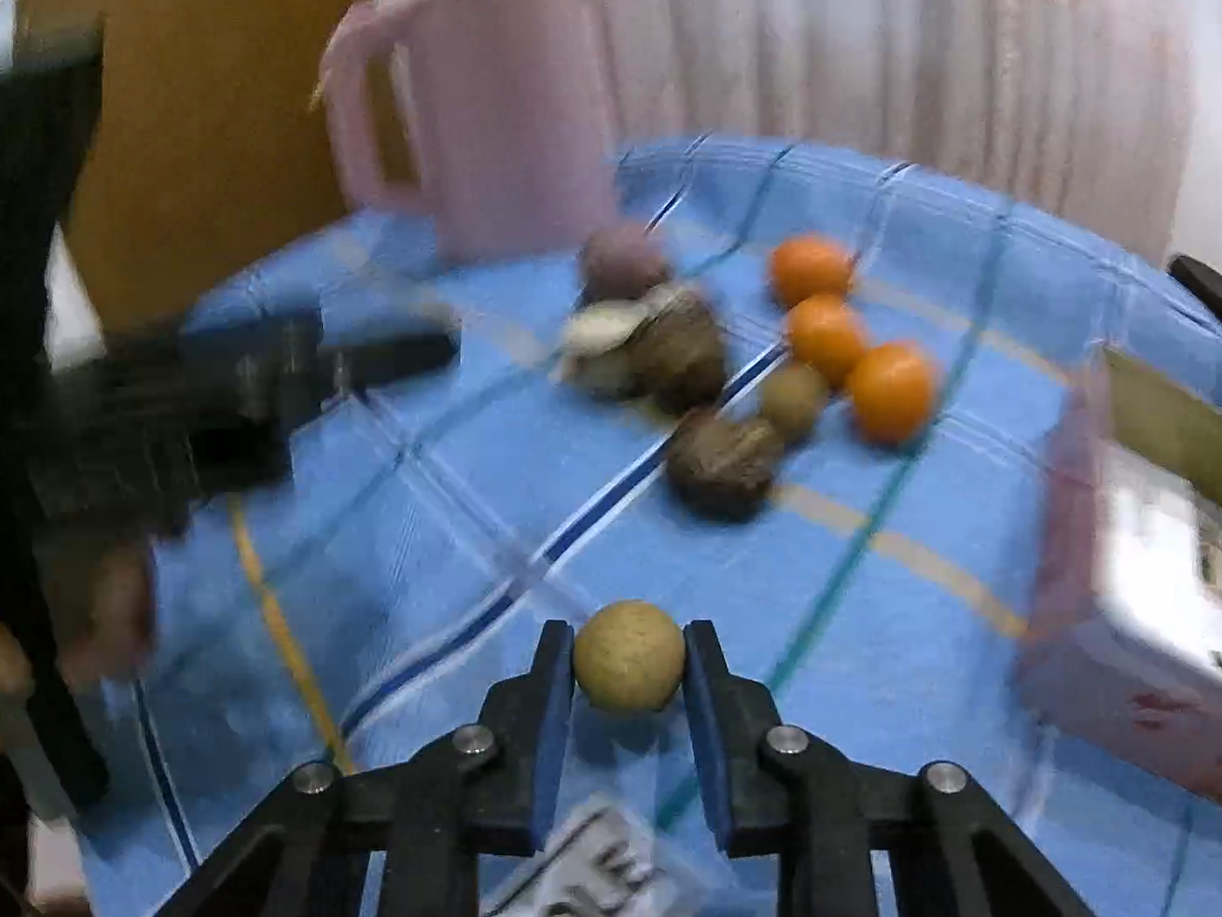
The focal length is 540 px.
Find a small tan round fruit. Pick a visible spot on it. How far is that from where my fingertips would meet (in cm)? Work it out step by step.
Where the fingertips would meet: pixel (627, 646), depth ≈ 12.9 cm
Small tan round fruit: pixel (628, 657), depth ≈ 10.6 cm
Forward = object depth - fingertip depth = 10.6 - 12.9 = -2.3 cm
Right of the fingertips ≈ 0.0 cm
Down from the fingertips ≈ -0.4 cm
Distance = √(forward² + right² + down²) = √((-2.3)² + 0.0² + (-0.4)²) = 2.3 cm
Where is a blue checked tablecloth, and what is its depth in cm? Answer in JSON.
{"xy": [461, 562], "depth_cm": 16.4}
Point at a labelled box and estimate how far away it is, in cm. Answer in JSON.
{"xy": [583, 901], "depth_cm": 9.4}
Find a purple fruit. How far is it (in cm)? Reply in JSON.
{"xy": [622, 261], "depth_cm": 21.8}
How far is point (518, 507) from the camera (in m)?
0.178
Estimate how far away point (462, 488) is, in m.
0.186
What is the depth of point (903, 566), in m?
0.145
